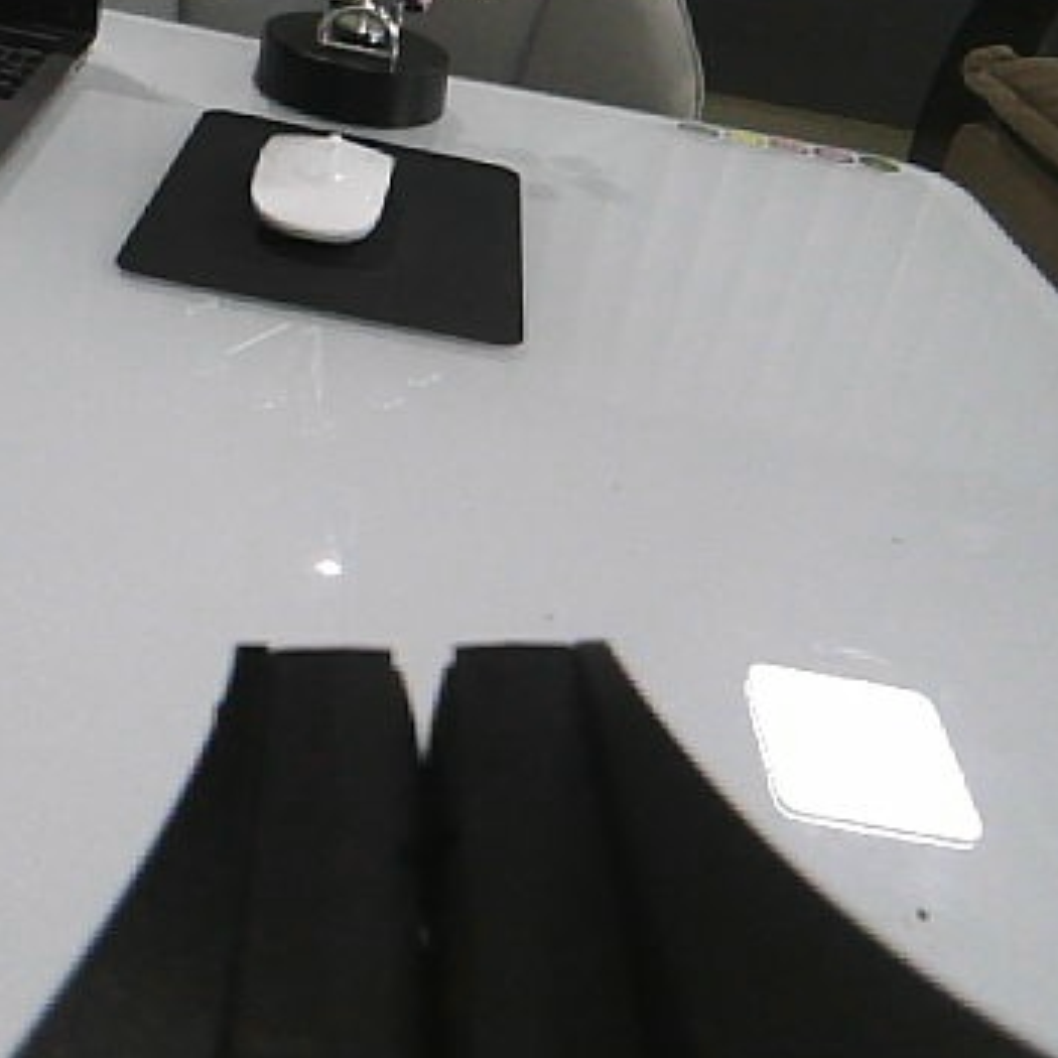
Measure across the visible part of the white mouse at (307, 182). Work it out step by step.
Physical size ≈ 5.7 cm
Edge pixels: (258, 169), (383, 204)
Size in the image = √((383 − 258)² + (204 − 169)²) = 130 px
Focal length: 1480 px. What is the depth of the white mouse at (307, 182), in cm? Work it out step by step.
Depth = focal length × physical size / size in the image = 1480 × 5.7 / 130 = 64.9 cm
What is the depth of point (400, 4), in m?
0.821
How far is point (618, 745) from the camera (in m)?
0.099
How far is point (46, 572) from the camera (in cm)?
40.7
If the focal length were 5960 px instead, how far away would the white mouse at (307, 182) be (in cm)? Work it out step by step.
Depth = focal length × physical size / size in the image = 5960 × 5.7 / 130 = 261.3 cm
